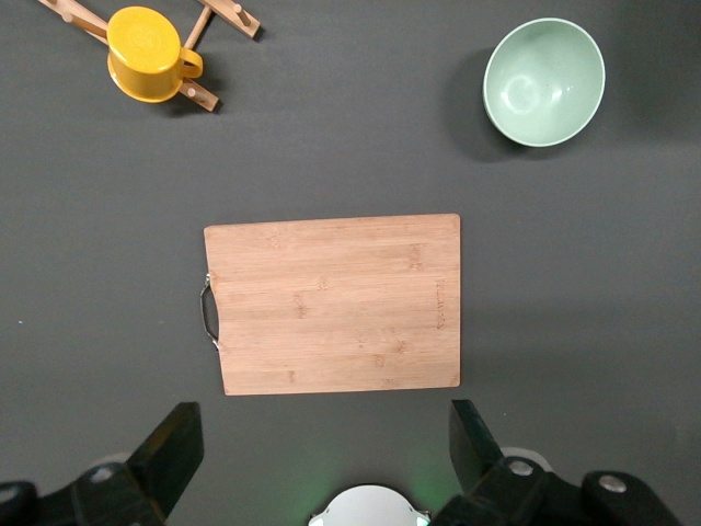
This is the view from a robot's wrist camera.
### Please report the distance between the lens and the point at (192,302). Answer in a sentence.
Relative to the camera, the point at (192,302) sits at a depth of 23 inches.

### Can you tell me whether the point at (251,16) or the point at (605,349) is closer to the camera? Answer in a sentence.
Of the point at (251,16) and the point at (605,349), the camera is closer to the point at (251,16).

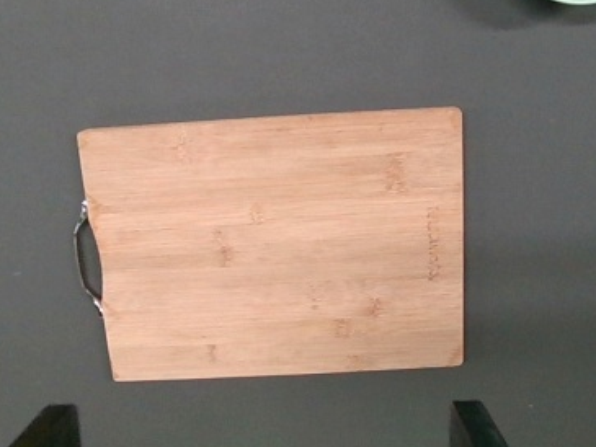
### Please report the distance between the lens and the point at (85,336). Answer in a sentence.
Relative to the camera, the point at (85,336) sits at a depth of 24 inches.

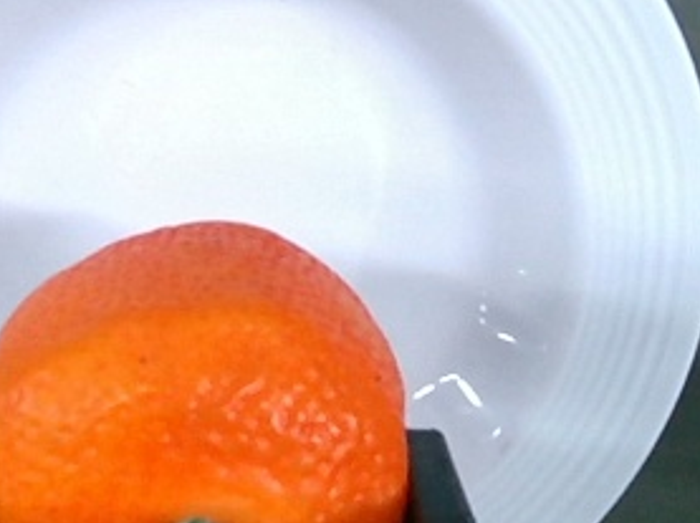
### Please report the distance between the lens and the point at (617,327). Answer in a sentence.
Relative to the camera, the point at (617,327) sits at a depth of 9 inches.

